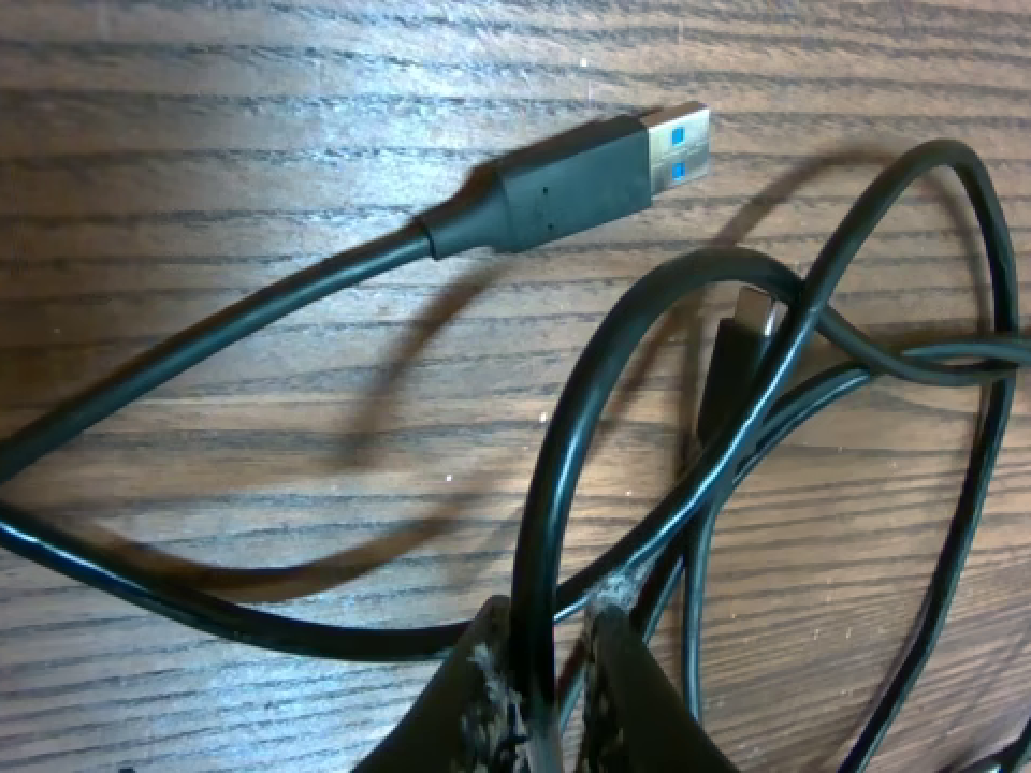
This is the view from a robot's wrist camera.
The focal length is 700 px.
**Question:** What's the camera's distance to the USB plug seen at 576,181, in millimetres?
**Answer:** 105 millimetres

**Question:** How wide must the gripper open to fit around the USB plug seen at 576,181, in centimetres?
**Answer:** 1.4 centimetres

